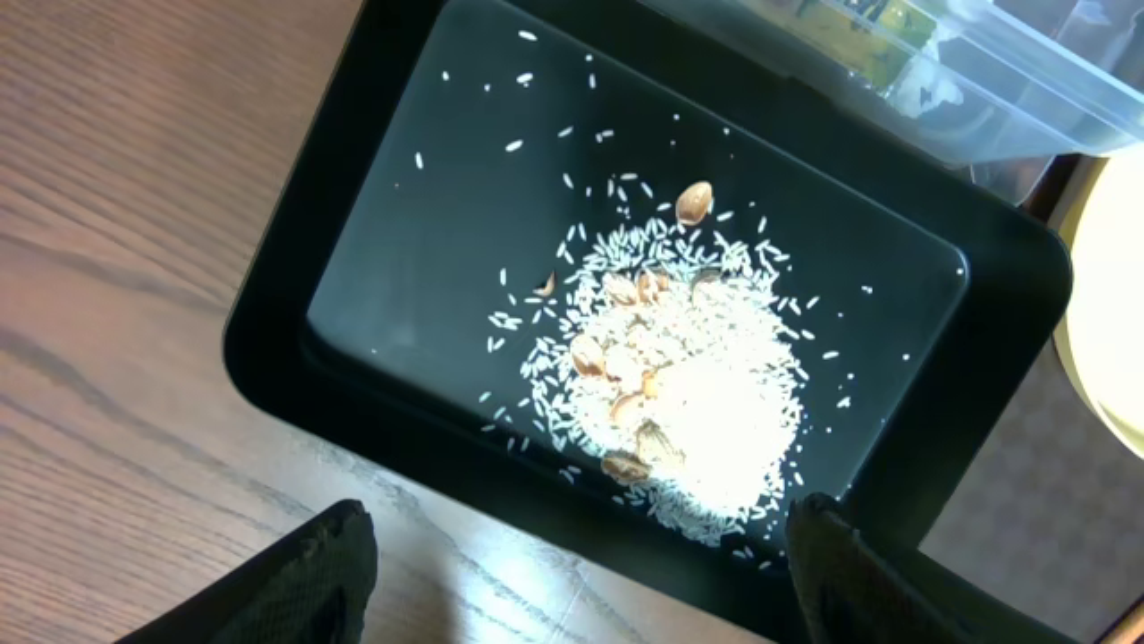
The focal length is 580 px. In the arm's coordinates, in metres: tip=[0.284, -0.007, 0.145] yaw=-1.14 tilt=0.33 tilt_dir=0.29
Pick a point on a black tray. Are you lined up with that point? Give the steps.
Black tray: pixel (360, 358)
Where the gripper would land: (556, 355)
Error right in the image ≈ -0.085 m
Error up in the image ≈ -0.003 m
Image right, in the arm's axes = (cos(yaw), sin(yaw)) = (cos(-1.14), sin(-1.14)) = (0.418, -0.909)
Image up, in the arm's axes = (-sin(yaw), cos(yaw)) = (0.909, 0.418)
Move = error right × image right + error up × image up = -0.085 × (0.418, -0.909) + (-0.003) × (0.909, 0.418) = (-0.038, 0.076) m
Goal = tip + move = (0.284, -0.007) + (-0.038, 0.076) = (0.246, 0.069) m
Length of the move = √((-0.038)² + 0.076²) = 0.085 m
Lined up (within 0.02 m)? 0.085 ≥ 0.02, so no
